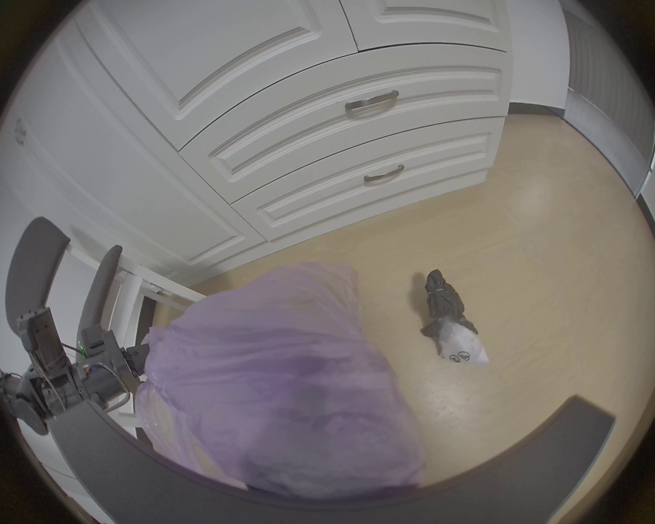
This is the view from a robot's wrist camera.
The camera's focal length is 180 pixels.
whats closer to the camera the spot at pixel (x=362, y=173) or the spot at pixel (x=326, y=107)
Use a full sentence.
For the spot at pixel (x=362, y=173) versus the spot at pixel (x=326, y=107), closer to the camera is the spot at pixel (x=326, y=107).

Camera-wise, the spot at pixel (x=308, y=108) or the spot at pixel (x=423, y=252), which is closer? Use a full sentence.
Comparing the spot at pixel (x=308, y=108) with the spot at pixel (x=423, y=252), the nearer to the camera is the spot at pixel (x=308, y=108).

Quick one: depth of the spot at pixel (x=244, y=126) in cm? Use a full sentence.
From the viewpoint of this photo, the spot at pixel (x=244, y=126) is 26.7 cm away.

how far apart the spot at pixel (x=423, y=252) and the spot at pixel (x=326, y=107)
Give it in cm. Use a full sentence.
Taking depth into account, the spot at pixel (x=423, y=252) and the spot at pixel (x=326, y=107) are 42.4 cm apart.

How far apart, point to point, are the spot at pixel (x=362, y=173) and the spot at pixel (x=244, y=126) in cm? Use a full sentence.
The estimated distance from the spot at pixel (x=244, y=126) to the spot at pixel (x=362, y=173) is 28.8 cm.

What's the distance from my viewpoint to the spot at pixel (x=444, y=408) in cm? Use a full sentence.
The spot at pixel (x=444, y=408) lies at roughly 27.4 cm from the camera.

